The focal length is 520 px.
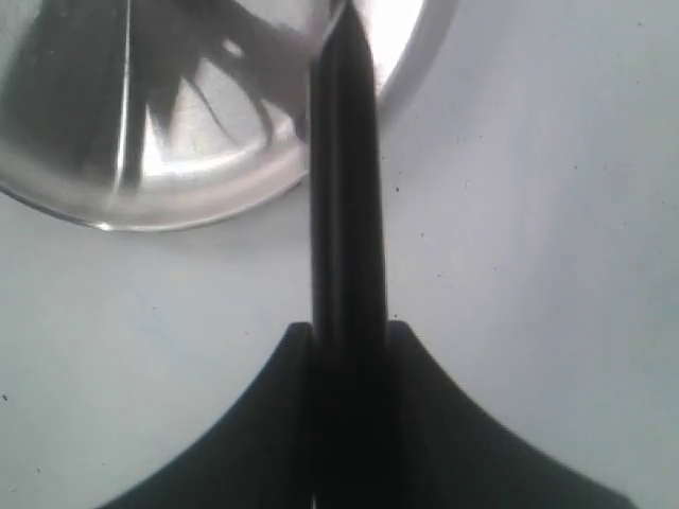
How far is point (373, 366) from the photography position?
103mm

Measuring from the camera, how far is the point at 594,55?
209 mm

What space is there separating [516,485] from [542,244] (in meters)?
0.178

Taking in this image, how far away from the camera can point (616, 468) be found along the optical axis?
23.6 cm

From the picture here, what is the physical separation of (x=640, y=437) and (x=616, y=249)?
8.6 cm

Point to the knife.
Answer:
(345,191)

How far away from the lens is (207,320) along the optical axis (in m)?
0.255

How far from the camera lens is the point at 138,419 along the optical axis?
27.0 cm

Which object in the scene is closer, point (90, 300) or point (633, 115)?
point (633, 115)

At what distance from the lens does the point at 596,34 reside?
0.208m

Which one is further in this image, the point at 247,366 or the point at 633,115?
the point at 247,366

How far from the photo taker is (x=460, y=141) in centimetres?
22.2

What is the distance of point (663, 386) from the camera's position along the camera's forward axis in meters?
0.227

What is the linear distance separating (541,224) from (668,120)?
6.2 cm

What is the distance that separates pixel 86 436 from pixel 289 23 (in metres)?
0.232

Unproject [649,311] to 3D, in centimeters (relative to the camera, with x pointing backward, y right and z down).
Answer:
(-22.2, 13.1, 3.4)

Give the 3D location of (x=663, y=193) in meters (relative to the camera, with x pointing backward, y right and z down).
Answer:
(-0.214, 0.132, -0.015)
